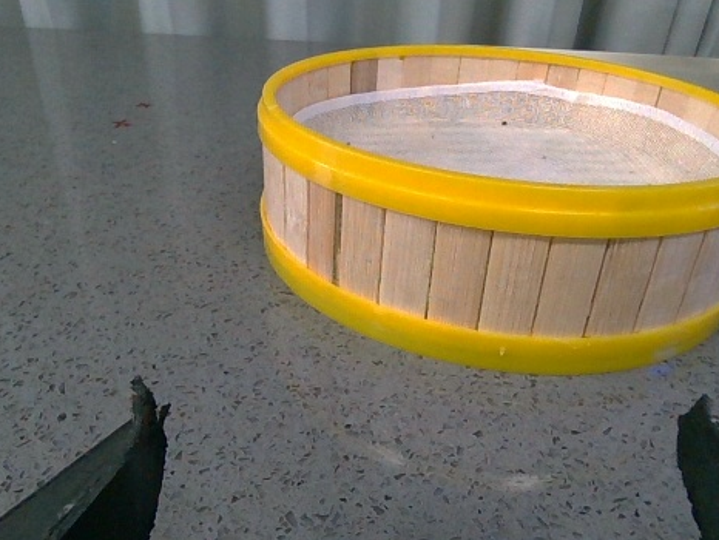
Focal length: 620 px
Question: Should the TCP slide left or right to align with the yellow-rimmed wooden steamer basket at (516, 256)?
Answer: Right.

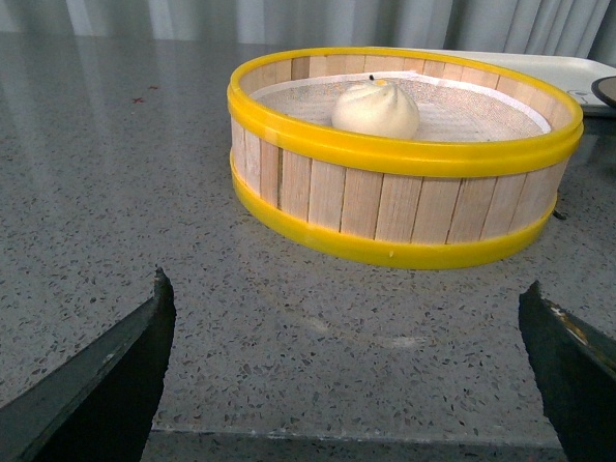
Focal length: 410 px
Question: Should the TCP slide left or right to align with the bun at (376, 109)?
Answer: Right.

